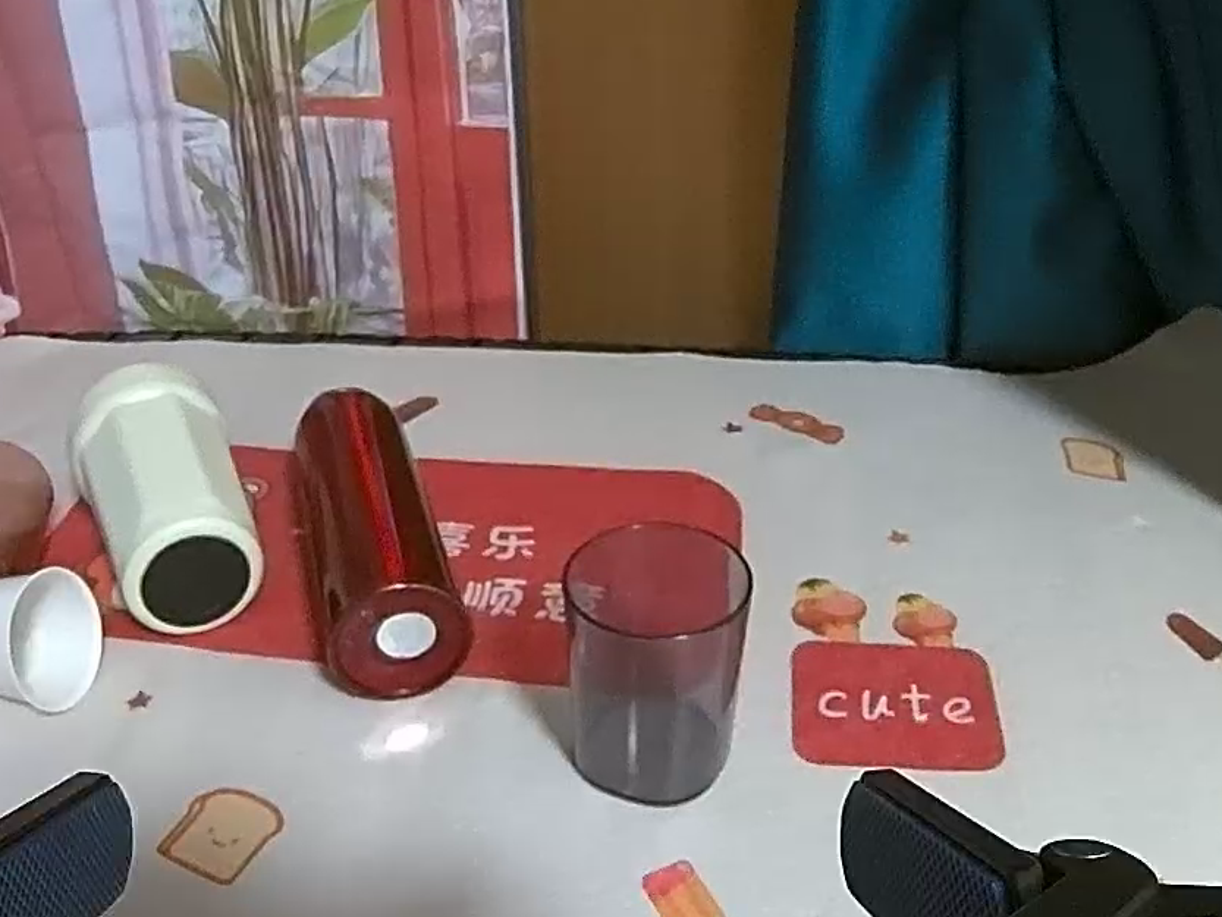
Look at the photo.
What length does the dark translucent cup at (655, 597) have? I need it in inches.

About 4.3 inches.

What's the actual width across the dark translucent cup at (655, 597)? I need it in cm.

About 6.1 centimetres.

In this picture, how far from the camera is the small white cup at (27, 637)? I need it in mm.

About 456 millimetres.

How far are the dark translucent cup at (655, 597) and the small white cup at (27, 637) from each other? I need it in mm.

About 272 millimetres.

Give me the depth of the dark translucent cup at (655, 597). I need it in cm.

About 40.6 centimetres.

